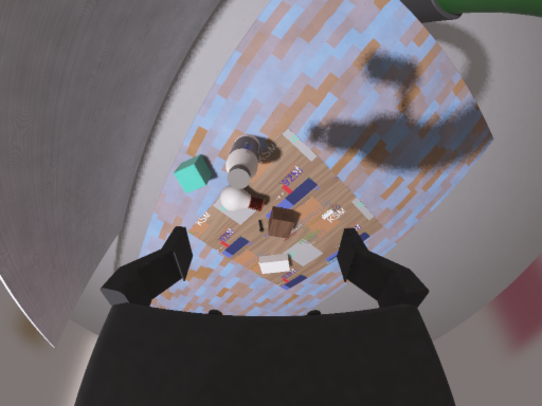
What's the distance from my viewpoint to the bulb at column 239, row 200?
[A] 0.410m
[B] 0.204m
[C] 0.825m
[A] 0.410m
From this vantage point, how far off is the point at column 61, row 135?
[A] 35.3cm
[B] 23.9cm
[A] 35.3cm
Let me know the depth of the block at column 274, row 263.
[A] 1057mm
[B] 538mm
[B] 538mm
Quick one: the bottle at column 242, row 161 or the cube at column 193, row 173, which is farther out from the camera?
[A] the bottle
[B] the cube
[B] the cube
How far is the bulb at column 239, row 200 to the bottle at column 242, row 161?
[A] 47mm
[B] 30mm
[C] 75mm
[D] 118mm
[D] 118mm
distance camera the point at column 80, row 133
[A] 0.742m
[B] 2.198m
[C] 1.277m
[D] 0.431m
[D] 0.431m
